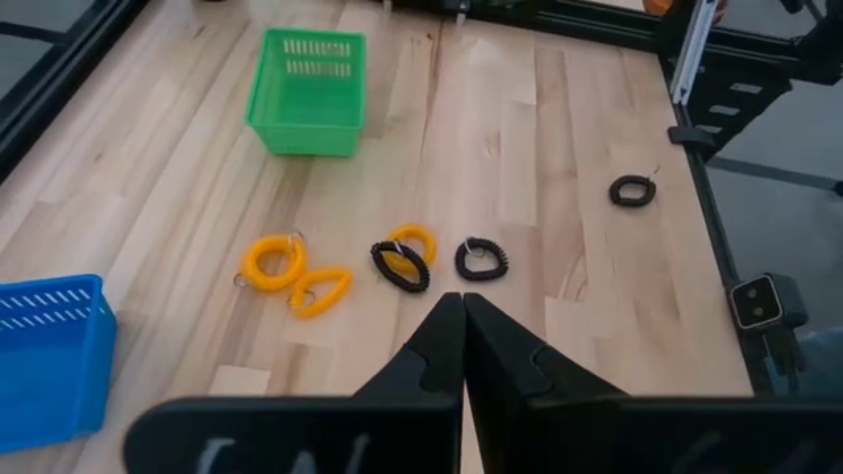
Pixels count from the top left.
The overall length of the black spring keychain at pixel (411, 287) works out to 6.4 centimetres.
The black spring keychain at pixel (411, 287) is approximately 3.6 centimetres in width.
The black spring keychain at pixel (411, 287) appears at a camera distance of 39.1 centimetres.
Of the pair the green bin at pixel (306, 109) and the orange keychain at pixel (411, 231), the one farther out is the green bin.
